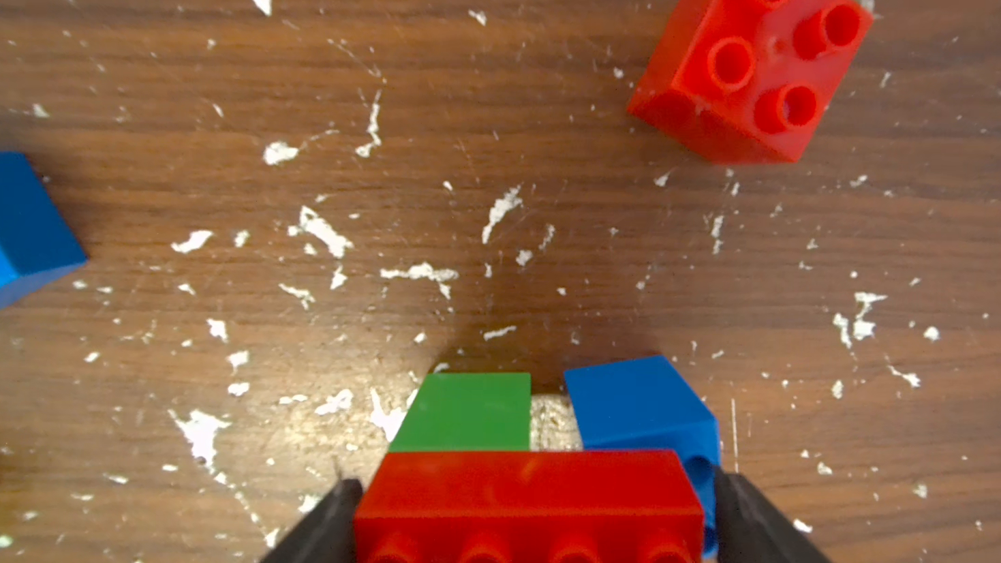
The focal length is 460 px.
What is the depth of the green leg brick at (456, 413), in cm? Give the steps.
Real size ≈ 2.9 cm
Endpoints: (408, 413), (530, 413)
Size in the image = 530 - 408 = 122 px
Distance from the camera = focal length * real size / size in the image = 460 * 2.9 / 122 = 10.9 cm
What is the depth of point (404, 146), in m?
0.128
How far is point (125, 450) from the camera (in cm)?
13.5
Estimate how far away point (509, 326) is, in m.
0.136
